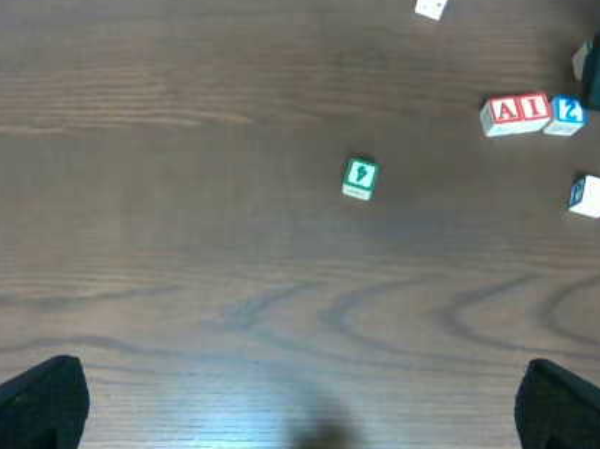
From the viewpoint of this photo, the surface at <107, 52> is 56cm away.
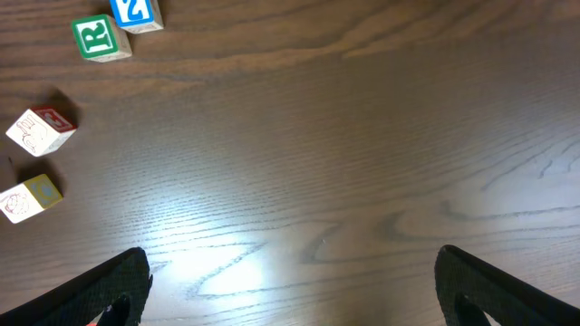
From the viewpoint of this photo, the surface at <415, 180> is 34cm away.
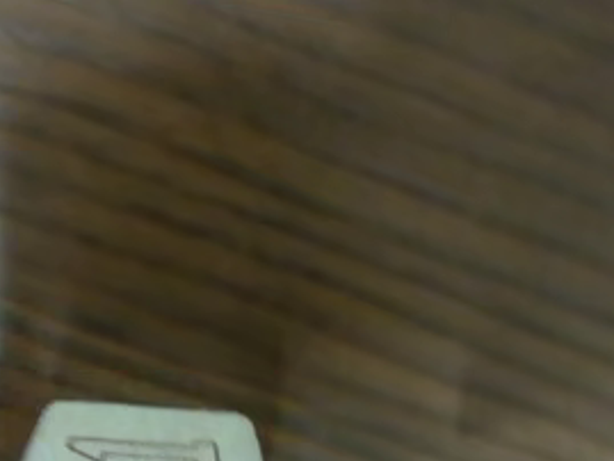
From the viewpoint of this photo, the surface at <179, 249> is 10cm away.
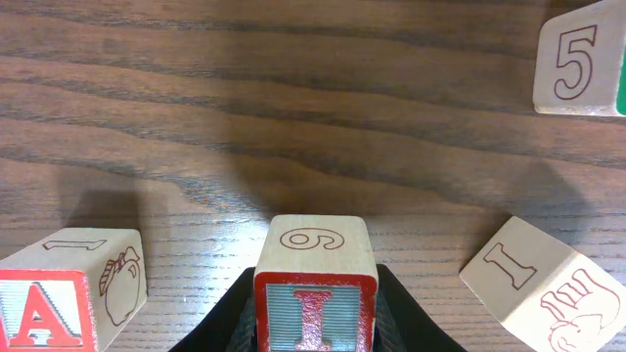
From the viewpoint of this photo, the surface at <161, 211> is 12cm away.
